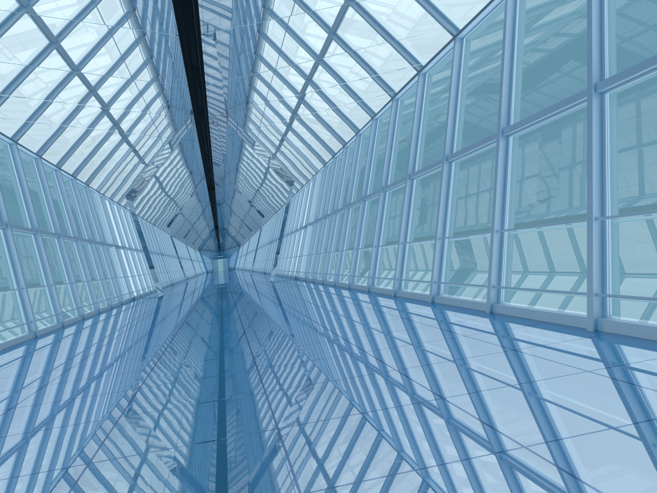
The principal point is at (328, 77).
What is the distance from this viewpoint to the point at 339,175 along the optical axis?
750 inches

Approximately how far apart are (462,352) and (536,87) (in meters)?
41.2

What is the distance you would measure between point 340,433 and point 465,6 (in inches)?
268

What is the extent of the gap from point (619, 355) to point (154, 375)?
4.03 metres

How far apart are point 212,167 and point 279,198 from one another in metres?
16.1

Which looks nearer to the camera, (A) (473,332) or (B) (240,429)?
(B) (240,429)

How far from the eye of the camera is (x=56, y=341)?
9372 mm

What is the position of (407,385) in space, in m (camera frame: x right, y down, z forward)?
(0.54, 2.10, 3.71)

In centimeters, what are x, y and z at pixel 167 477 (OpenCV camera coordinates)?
(-76, 189, 256)

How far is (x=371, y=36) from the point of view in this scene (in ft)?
28.2

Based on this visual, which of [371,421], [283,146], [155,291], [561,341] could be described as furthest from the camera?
[155,291]

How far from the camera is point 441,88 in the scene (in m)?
37.7

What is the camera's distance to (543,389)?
323 centimetres

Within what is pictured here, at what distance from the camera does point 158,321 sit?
11.0 meters

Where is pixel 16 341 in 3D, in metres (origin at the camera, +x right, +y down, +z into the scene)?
(-5.65, 4.79, 9.83)

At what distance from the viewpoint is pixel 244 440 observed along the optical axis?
9.75ft

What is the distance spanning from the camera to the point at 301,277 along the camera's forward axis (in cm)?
2287

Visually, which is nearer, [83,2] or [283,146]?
[83,2]

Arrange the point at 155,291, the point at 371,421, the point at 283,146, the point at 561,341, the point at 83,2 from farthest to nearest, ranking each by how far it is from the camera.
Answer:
1. the point at 155,291
2. the point at 283,146
3. the point at 83,2
4. the point at 561,341
5. the point at 371,421

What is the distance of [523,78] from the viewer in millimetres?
42757

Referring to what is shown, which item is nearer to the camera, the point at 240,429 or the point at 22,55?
the point at 240,429

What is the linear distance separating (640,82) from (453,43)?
1732 inches

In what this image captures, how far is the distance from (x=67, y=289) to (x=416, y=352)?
25.4 metres
